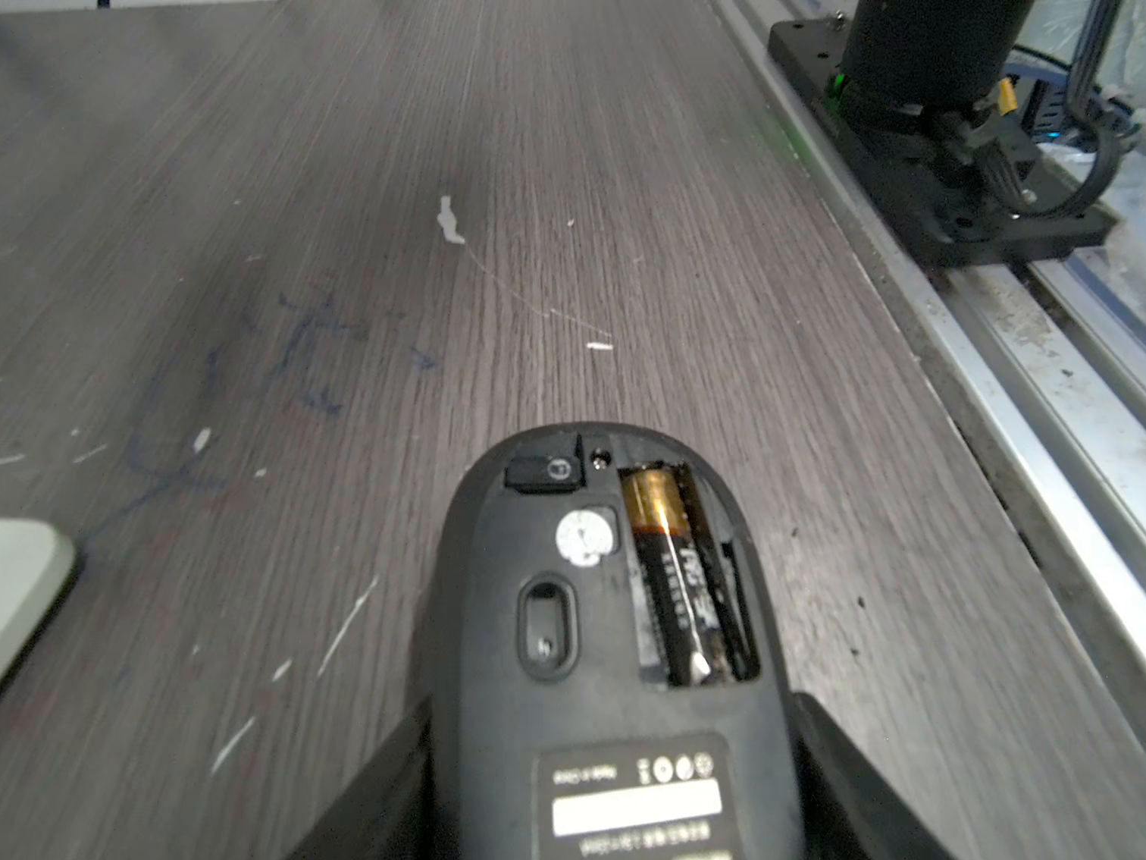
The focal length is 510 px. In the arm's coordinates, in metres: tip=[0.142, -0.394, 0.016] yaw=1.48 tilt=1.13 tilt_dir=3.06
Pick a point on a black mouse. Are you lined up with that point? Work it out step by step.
Black mouse: pixel (605, 616)
Where the gripper would land if lowered straight down: (607, 724)
Offset right in the picture ≈ 0.000 m
Offset up in the picture ≈ 0.009 m
Picture right, in the arm's axes = (cos(yaw), sin(yaw)) = (cos(1.48), sin(1.48)) = (0.091, 0.996)
Picture up, in the arm's axes = (-sin(yaw), cos(yaw)) = (-0.996, 0.091)
Move = offset right × picture right + offset up × picture up = 0.000 × (0.091, 0.996) + 0.009 × (-0.996, 0.091) = (-0.009, 0.001) m
Target = tip + move = (0.142, -0.394) + (-0.009, 0.001) = (0.133, -0.393) m
Distance to move = √((-0.009)² + 0.001²) = 0.009 m
Lined up (within 0.02 m)? 0.009 < 0.02, so yes
